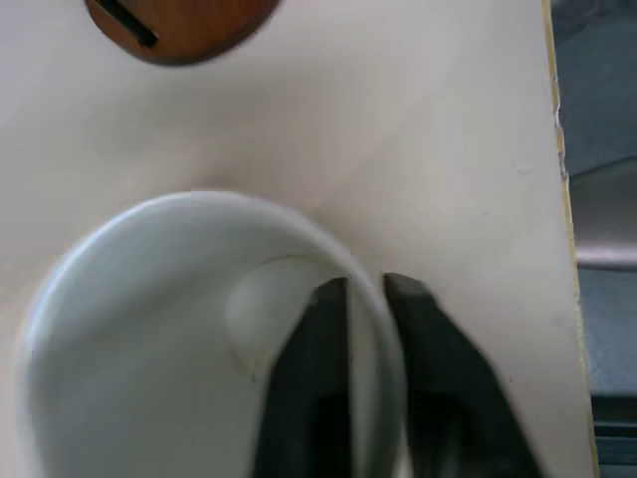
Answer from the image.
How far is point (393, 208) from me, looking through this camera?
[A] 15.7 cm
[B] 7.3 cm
[A]
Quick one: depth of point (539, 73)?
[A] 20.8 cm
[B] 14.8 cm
[B]
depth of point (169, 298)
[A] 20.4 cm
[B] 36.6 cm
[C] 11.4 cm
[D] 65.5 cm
[C]
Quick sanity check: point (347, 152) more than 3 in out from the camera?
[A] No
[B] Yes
[B]
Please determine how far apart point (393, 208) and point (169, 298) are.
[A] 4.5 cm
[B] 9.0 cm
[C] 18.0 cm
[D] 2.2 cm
[B]
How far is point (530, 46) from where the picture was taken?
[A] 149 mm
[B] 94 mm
[A]
